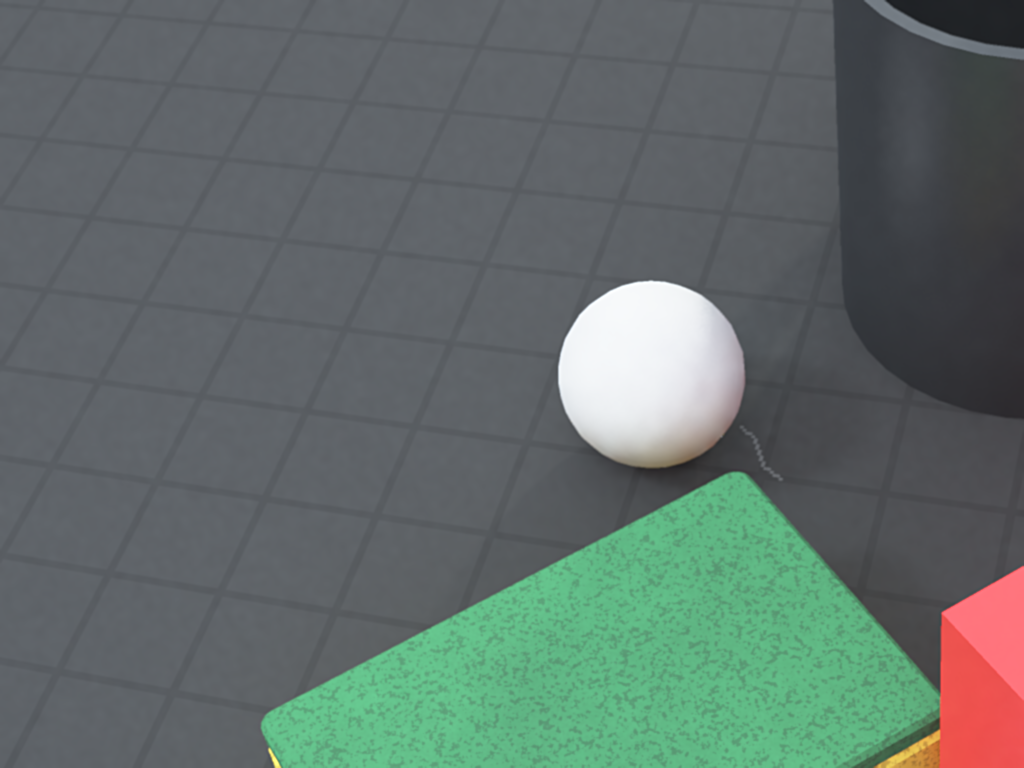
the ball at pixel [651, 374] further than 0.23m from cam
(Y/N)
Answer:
Y
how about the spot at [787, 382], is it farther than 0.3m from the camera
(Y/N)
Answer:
Y
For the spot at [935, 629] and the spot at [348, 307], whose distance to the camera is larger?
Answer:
the spot at [348, 307]
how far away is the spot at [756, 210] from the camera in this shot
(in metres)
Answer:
0.539m
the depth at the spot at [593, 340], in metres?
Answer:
0.466m
